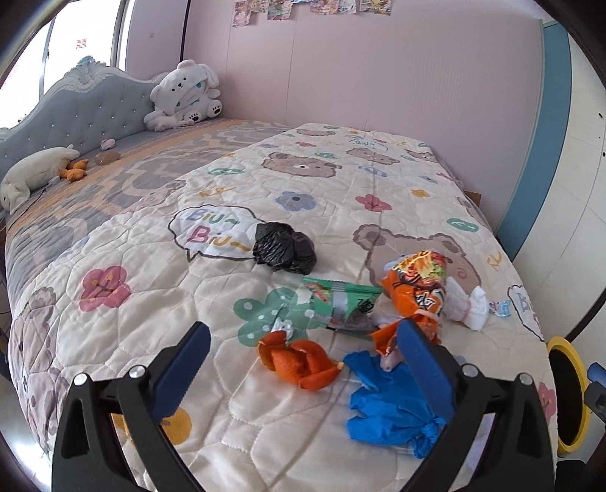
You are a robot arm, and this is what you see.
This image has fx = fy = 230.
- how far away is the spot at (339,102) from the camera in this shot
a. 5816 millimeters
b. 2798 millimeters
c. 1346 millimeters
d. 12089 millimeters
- c
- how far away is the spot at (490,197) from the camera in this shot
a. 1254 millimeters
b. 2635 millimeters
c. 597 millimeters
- a
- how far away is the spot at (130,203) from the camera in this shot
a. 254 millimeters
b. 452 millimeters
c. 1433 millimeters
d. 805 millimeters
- b
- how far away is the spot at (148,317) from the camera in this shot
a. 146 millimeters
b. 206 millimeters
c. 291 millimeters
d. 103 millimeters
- b
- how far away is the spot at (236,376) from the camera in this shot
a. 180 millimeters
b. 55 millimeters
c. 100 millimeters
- a
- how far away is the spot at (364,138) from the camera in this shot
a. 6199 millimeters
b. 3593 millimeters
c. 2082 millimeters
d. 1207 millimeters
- d
